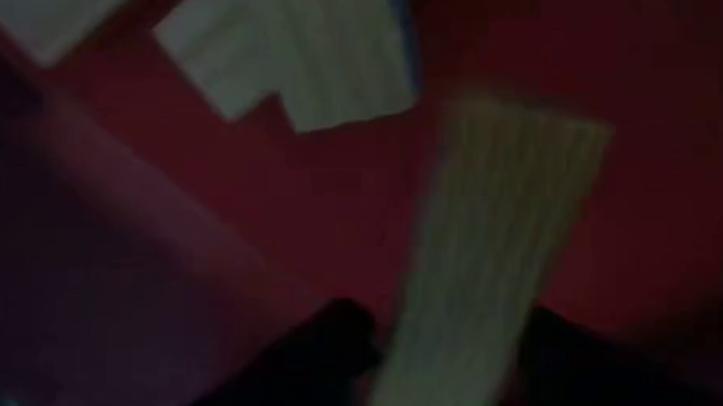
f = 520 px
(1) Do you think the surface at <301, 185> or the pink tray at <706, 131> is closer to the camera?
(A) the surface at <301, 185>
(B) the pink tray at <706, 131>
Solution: B
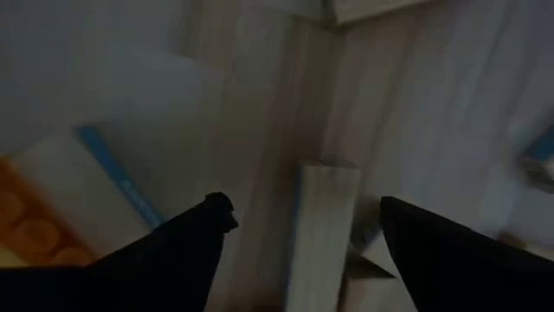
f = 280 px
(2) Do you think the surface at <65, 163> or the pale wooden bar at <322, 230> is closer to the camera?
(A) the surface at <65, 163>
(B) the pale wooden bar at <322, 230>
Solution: A
